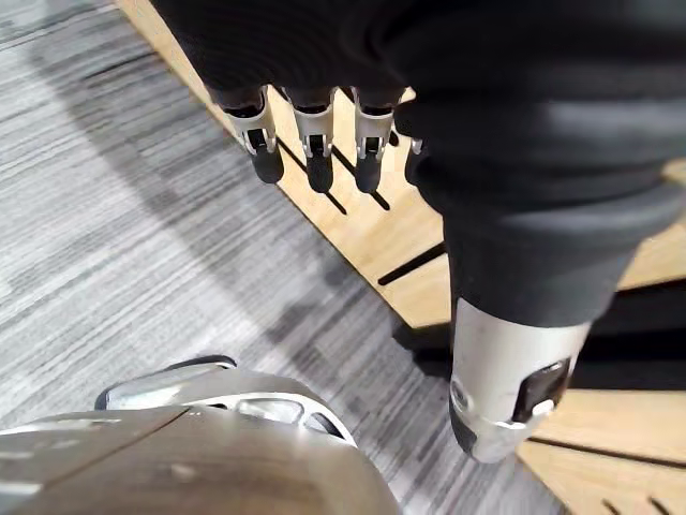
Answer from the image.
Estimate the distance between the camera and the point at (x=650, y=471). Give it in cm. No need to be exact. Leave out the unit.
39
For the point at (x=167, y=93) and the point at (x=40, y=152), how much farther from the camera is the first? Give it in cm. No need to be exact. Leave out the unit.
10
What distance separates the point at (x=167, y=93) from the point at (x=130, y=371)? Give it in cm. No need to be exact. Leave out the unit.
53
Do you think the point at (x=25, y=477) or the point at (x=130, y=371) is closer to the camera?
point at (x=25, y=477)
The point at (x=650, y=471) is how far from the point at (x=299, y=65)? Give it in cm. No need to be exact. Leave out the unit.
57
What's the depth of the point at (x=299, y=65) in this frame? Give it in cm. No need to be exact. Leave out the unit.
7
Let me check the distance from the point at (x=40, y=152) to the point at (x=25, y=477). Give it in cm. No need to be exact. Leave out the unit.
64
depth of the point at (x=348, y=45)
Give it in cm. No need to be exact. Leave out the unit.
6
